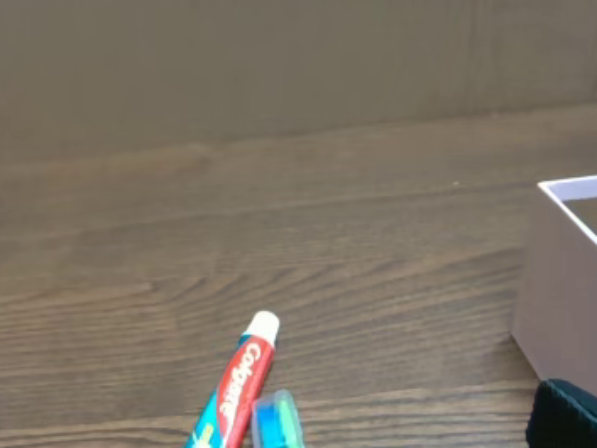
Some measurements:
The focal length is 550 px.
[request] Can you tell me how I should move the hand, sideways, vertically and forward or back, to get to the tube (centimetres)? No need to be exact.
[reply] 2 cm to the left, 15 cm down and 11 cm forward, relative to the hand.
